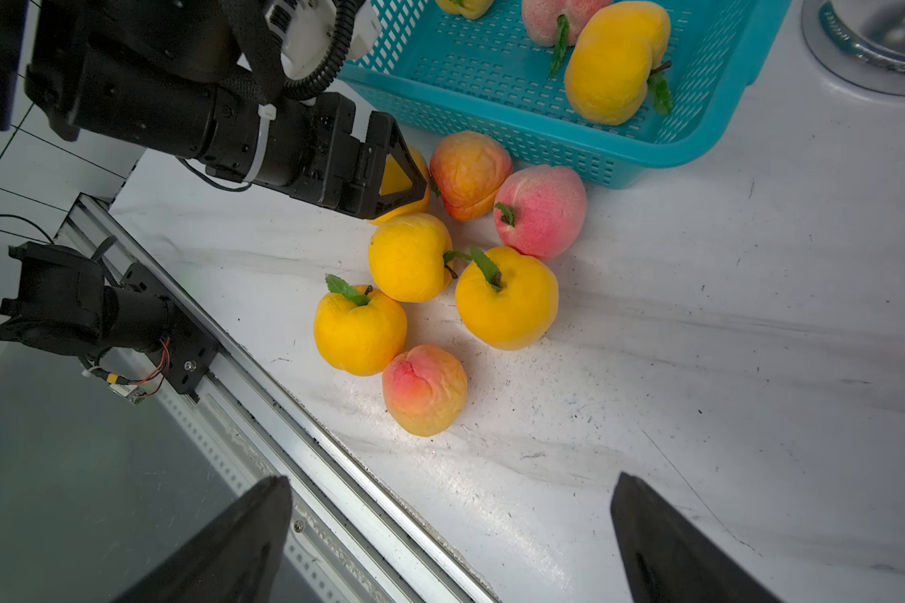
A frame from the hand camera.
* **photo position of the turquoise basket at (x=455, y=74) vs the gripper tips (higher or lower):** higher
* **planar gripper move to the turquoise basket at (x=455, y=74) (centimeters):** right: 0.0 / up: 13.2
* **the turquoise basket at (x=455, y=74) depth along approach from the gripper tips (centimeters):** 39.0
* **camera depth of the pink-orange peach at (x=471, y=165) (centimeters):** 28.5
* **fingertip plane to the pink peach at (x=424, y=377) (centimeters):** 14.0
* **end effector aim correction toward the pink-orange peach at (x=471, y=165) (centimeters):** right: 1.4 / up: 5.7
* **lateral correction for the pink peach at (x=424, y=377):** left
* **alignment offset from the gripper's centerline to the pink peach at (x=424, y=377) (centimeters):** left: 2.2 / down: 7.1
